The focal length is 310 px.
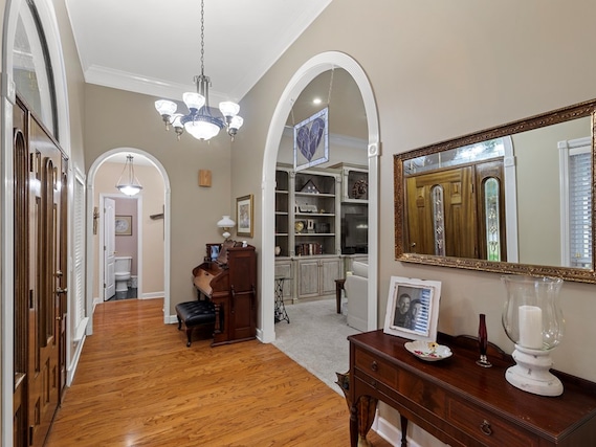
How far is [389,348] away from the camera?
175cm

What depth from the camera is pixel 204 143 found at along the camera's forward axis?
4.83 m

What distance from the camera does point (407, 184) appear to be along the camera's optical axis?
208 centimetres

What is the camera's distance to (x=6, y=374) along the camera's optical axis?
1262mm

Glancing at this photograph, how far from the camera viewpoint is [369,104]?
2.37 metres

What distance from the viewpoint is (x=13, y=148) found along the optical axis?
1.37m

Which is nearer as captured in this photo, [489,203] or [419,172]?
[489,203]

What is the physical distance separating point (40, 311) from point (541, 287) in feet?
8.73

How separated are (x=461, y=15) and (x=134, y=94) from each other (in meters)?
4.23

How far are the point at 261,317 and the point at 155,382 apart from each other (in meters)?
1.43

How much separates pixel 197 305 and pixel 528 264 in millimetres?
3724

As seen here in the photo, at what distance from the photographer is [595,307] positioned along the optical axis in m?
1.30

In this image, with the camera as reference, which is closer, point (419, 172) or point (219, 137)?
point (419, 172)

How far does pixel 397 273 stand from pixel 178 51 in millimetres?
3583

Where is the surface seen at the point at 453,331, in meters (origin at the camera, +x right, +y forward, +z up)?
(0.89, 1.82, -0.62)

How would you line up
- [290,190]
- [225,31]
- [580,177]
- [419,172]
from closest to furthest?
1. [580,177]
2. [419,172]
3. [225,31]
4. [290,190]

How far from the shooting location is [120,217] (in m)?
7.77

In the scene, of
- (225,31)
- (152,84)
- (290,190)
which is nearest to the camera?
(225,31)

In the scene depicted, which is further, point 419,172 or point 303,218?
point 303,218

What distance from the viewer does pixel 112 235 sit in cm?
673

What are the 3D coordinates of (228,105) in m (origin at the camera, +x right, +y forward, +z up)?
(-0.61, 2.72, 1.04)

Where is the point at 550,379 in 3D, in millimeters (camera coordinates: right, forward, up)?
(1000, 1264, -619)

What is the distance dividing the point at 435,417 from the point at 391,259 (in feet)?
3.28
